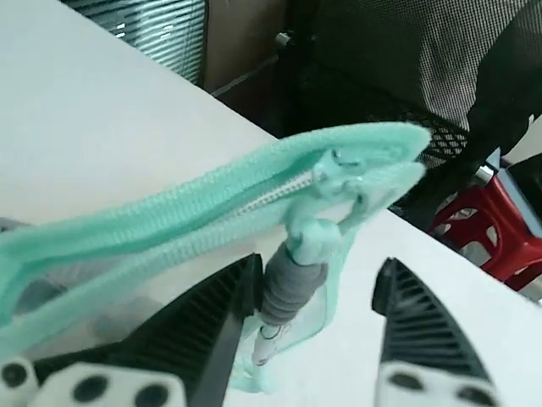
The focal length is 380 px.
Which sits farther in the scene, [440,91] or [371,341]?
[440,91]

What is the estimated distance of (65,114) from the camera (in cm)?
36.6

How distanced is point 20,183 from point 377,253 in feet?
1.054

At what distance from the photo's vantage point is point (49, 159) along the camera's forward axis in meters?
0.329

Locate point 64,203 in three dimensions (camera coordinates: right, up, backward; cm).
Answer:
(-17.2, 0.1, -30.9)

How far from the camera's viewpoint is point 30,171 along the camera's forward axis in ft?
1.038

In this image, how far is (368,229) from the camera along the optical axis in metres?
0.398

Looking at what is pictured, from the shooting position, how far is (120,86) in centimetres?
41.2

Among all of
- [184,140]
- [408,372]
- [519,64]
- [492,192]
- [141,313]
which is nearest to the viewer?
[408,372]

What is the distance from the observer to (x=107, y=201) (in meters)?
0.322

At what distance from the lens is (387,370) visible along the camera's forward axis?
7.7cm

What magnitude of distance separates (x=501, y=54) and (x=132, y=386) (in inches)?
27.57

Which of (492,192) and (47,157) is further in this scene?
(492,192)

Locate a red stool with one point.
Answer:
[500, 229]

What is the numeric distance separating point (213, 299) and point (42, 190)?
26.7cm

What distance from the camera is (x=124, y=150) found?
1.183 feet

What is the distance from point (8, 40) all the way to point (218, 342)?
46.3 cm

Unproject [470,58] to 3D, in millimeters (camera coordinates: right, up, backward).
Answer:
(308, 233, -616)
